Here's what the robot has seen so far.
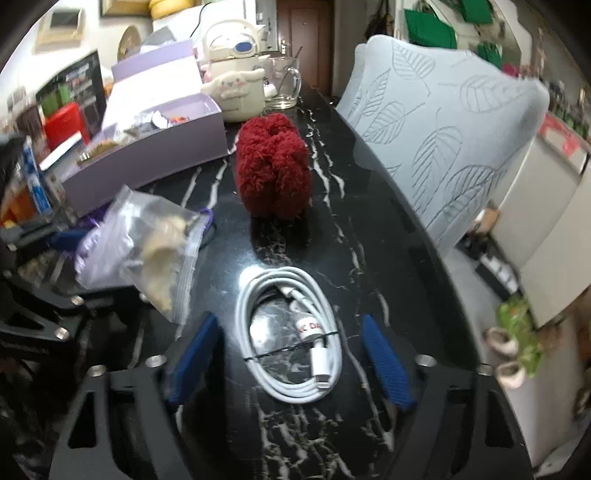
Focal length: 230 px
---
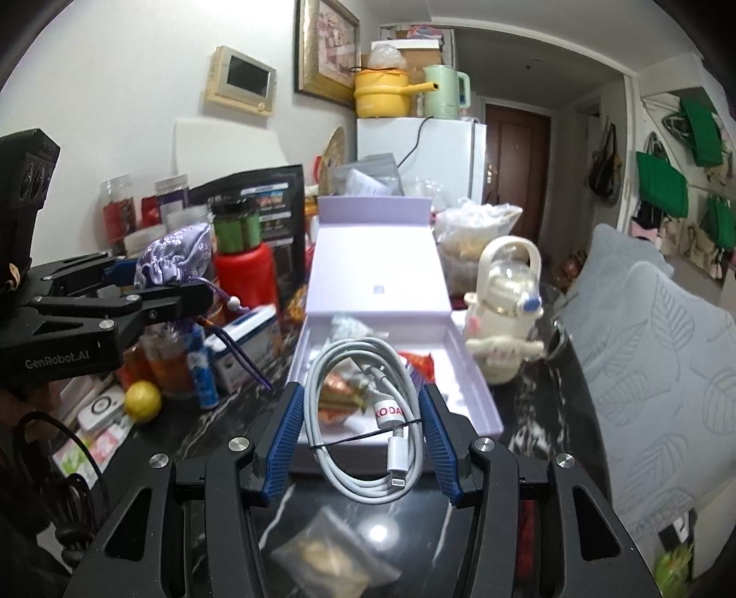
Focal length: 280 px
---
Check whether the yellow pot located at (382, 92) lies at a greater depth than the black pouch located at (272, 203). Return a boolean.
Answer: true
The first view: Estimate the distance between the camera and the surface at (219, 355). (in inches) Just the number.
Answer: 4.4
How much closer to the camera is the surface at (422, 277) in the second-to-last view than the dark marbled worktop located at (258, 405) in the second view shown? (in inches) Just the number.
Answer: 7.8
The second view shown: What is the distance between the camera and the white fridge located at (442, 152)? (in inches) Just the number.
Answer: 35.9
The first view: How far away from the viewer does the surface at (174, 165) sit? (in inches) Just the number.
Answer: 9.0
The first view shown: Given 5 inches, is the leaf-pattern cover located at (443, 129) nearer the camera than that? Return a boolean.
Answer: false
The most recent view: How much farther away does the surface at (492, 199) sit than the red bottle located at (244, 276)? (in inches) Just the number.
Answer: 116.9
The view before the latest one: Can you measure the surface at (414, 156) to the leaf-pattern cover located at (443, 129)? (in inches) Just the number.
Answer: 2.8
